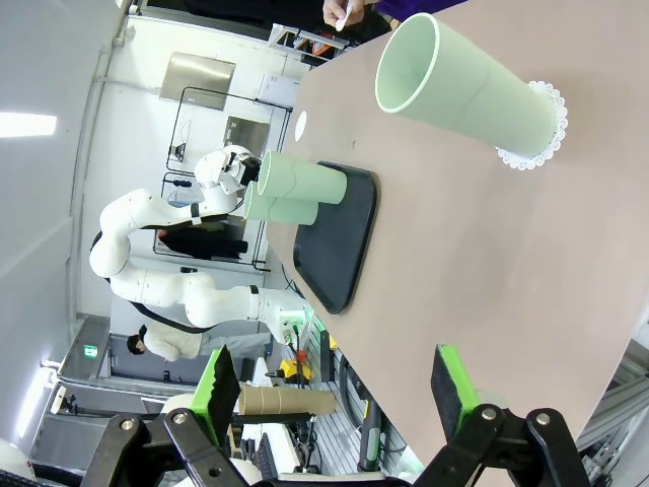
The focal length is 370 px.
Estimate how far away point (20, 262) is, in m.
2.465
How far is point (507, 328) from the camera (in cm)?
32.2
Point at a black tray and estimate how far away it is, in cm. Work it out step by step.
Pixel: (330, 246)
Edge pixels: (317, 295), (351, 167)
Size in the image = √((351 − 317)² + (295 − 167)²) = 132 px
Physical size ≈ 26.4 cm
Depth = focal length × physical size / size in the image = 370 × 26.4 / 132 = 74.0 cm
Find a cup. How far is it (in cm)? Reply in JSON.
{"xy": [438, 80], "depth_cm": 22.6}
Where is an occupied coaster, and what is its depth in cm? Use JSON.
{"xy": [521, 162], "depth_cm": 32.6}
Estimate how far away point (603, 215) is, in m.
0.238
